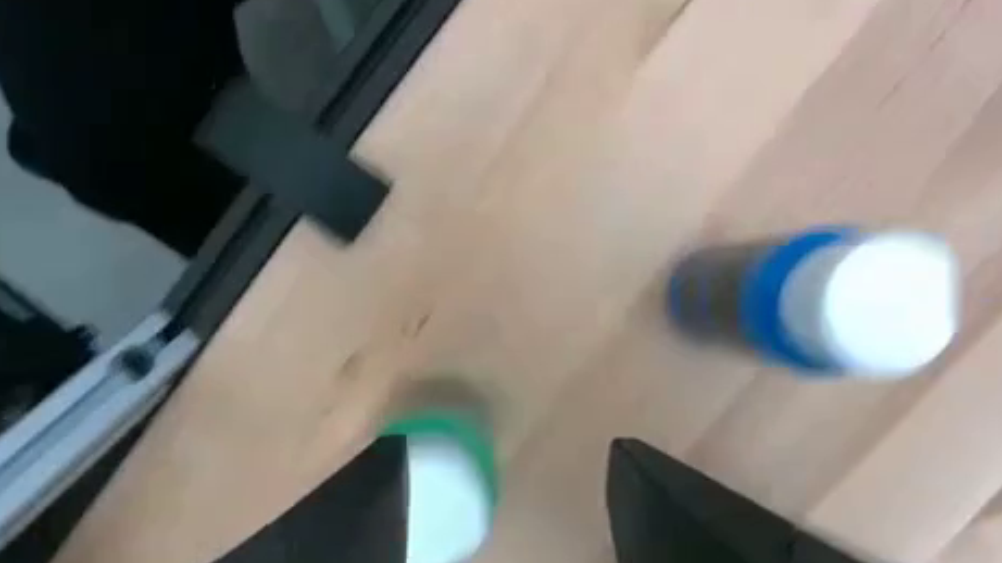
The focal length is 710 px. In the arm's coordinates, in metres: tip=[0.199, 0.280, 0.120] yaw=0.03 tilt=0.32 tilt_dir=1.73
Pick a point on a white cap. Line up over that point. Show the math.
White cap: pixel (442, 496)
Spot straight below the gripper: (501, 418)
Offset right in the picture: about -0.014 m
Offset up in the picture: about -0.007 m
Picture right, in the arm's axes = (cos(yaw), sin(yaw)) = (cos(0.03), sin(0.03)) = (1.000, 0.030)
Picture up, in the arm's axes = (-sin(yaw), cos(yaw)) = (-0.030, 1.000)
Move = offset right * picture right + offset up * picture up = -0.014 * (1.000, 0.030) + (-0.007) * (-0.030, 1.000) = (-0.014, -0.007) m
Target = tip + move = (0.199, 0.280) + (-0.014, -0.007) = (0.185, 0.273) m
Length of the move = sqrt((-0.014)^2 + (-0.007)^2) = 0.016 m
Lined up before moving (within 0.02 m)? 0.016 < 0.02, so yes
